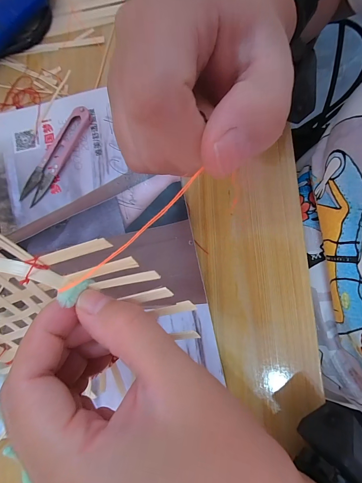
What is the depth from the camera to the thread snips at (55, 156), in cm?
23.8
